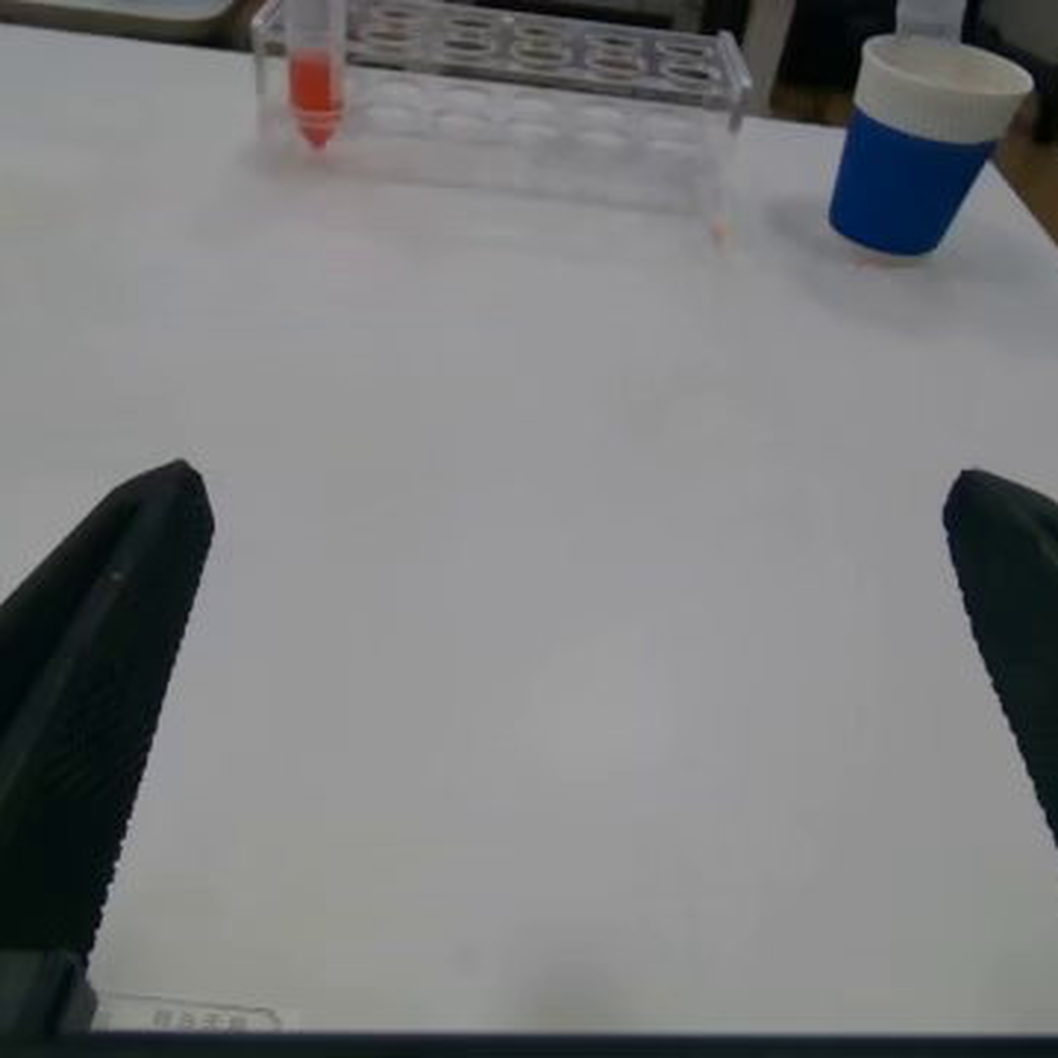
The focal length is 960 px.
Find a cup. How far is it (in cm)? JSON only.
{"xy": [941, 92], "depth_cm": 42.2}
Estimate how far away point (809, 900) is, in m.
0.240
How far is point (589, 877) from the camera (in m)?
0.239
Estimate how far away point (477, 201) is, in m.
0.500
